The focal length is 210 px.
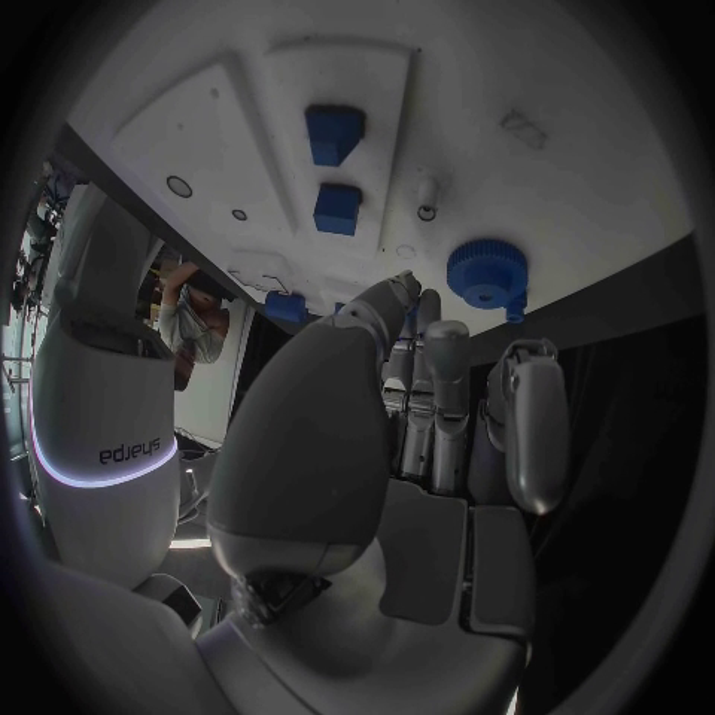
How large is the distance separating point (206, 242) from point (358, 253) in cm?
17.6

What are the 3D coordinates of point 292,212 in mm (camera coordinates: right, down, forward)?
(-47, -82, 121)

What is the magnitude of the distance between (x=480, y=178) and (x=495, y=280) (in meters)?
0.052

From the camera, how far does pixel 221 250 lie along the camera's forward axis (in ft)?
0.620

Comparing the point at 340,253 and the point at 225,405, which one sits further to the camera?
the point at 225,405

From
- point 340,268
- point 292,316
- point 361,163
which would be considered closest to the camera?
point 361,163

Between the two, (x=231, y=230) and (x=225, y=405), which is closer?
(x=231, y=230)

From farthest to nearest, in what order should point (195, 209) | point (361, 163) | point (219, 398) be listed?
point (219, 398)
point (195, 209)
point (361, 163)

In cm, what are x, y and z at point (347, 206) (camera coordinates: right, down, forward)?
(-0.6, -6.0, 8.8)

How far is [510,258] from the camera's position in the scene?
0.091 m

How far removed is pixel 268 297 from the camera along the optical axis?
27.3 centimetres

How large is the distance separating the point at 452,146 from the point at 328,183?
0.061m

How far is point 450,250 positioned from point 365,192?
6.8 centimetres

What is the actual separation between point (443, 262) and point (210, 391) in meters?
2.003

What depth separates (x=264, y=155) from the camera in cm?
7.5

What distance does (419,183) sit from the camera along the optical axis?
8.3cm

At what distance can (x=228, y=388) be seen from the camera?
1630mm

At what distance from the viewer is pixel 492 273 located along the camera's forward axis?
10.2 cm

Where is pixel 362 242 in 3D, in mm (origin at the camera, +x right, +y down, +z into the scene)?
(2, -65, 131)

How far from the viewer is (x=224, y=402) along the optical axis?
5.292 feet

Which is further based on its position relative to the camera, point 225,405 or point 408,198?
point 225,405

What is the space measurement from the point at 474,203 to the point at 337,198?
7.1 centimetres

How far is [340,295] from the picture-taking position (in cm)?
21.4
